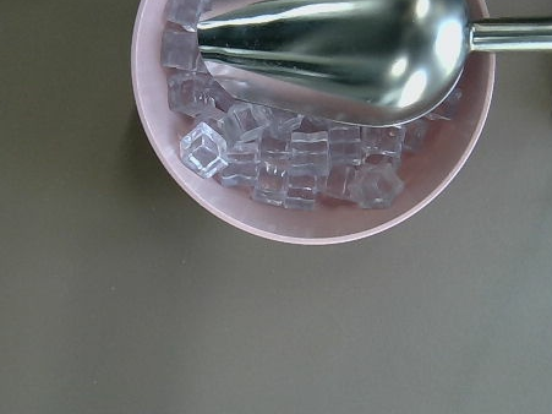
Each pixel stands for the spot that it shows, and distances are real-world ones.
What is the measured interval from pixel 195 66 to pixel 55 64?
0.411ft

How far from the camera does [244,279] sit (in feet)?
1.35

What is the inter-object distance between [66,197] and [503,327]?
331 millimetres

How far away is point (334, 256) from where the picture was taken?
41.2cm

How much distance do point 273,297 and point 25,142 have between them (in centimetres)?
20.9

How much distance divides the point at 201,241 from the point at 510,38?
9.43 inches

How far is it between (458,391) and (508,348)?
0.05 meters

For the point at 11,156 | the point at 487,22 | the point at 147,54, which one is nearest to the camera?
the point at 487,22

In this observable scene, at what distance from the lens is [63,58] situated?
0.40 metres

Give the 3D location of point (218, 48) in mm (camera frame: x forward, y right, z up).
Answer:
(323, -33, 91)

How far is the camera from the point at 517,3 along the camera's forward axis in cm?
40.4

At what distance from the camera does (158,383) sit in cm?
41.3

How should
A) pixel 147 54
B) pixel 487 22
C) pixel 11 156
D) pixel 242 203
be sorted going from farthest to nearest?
pixel 11 156
pixel 242 203
pixel 147 54
pixel 487 22

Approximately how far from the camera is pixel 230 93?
13.33 inches

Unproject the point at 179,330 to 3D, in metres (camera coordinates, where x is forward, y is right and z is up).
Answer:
(0.412, -0.070, -0.089)

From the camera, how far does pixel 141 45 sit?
30.9cm

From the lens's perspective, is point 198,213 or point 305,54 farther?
point 198,213

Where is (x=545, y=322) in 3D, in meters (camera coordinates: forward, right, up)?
(0.418, 0.198, -0.085)

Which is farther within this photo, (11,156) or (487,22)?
(11,156)

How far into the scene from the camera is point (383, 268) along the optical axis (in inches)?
16.27

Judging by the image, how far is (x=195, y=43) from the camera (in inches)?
13.00

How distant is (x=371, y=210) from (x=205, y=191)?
101mm
